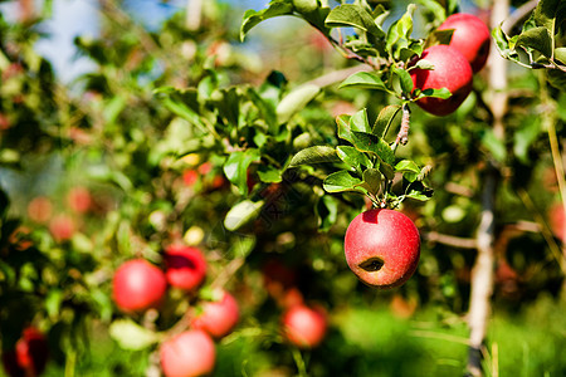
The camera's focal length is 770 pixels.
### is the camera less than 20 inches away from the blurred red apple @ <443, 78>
nope

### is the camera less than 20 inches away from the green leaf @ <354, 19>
nope

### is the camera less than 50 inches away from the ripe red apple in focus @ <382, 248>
yep

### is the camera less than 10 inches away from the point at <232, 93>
nope

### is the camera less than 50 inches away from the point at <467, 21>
yep

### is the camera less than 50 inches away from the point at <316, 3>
yep

